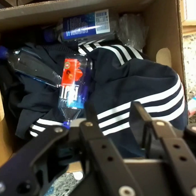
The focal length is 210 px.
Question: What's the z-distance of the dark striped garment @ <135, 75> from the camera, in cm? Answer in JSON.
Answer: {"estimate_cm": 40.8}

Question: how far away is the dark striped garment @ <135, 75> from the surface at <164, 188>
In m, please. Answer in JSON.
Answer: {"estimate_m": 0.335}

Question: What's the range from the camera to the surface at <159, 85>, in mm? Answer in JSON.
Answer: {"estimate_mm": 367}

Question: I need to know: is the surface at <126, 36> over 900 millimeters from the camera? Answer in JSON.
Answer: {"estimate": false}

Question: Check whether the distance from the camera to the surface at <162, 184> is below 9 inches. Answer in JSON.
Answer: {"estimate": true}

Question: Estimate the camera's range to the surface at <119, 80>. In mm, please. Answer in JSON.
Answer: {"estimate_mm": 439}

